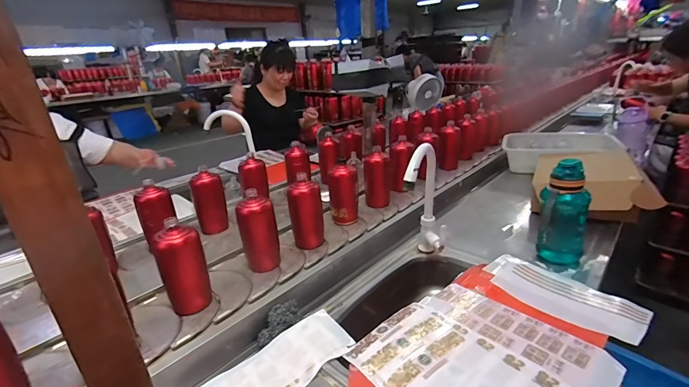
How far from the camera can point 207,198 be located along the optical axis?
0.925 metres

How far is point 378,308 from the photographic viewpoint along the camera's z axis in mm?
1387

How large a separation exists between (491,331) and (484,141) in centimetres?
119.3

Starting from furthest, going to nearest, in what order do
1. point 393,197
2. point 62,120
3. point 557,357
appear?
point 62,120, point 393,197, point 557,357

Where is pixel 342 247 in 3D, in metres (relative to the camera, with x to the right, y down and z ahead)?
(-0.005, 0.138, 0.876)

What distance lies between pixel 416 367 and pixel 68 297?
1.558 feet

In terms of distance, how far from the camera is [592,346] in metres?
0.558

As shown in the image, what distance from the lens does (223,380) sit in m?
0.554

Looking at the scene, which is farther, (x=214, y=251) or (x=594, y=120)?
(x=594, y=120)

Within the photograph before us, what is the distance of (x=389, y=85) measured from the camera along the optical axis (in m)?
1.088

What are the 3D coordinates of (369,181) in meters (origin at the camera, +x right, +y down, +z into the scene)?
(0.075, -0.038, 1.048)

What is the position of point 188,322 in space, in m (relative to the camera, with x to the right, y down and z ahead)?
(-0.293, 0.243, 0.647)

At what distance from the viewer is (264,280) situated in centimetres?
75.8

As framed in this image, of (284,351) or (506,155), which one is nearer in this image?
(284,351)

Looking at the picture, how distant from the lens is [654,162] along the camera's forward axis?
6.555 feet

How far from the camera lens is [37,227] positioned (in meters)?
0.224

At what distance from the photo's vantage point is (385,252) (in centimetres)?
90.8

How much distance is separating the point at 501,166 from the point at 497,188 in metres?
0.118

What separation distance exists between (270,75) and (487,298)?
1.504m

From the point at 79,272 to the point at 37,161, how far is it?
0.266ft

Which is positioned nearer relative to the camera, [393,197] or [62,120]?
[393,197]

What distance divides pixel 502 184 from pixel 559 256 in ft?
1.988

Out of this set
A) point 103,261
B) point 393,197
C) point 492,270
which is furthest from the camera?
point 393,197
